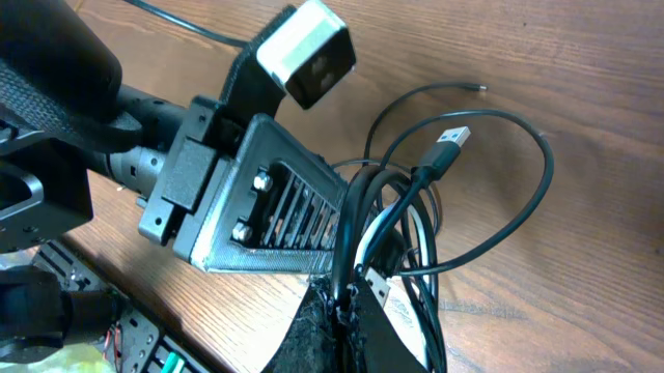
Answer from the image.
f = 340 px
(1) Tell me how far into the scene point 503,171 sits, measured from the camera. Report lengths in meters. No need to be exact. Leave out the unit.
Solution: 0.35
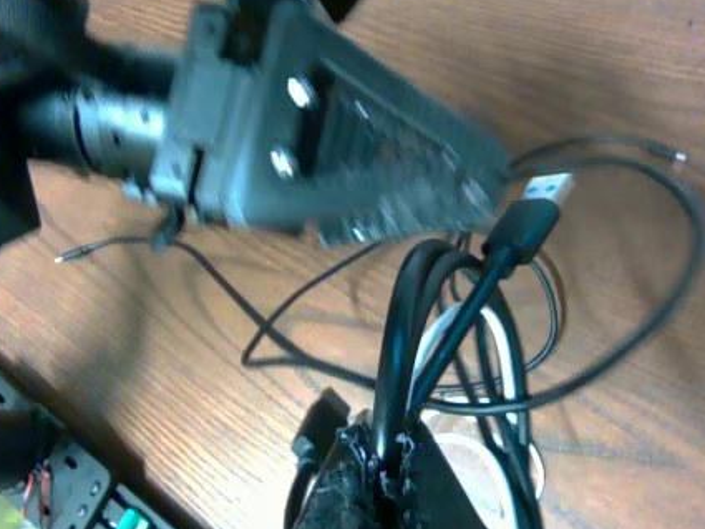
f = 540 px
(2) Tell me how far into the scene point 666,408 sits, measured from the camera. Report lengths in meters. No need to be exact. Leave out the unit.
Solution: 0.32
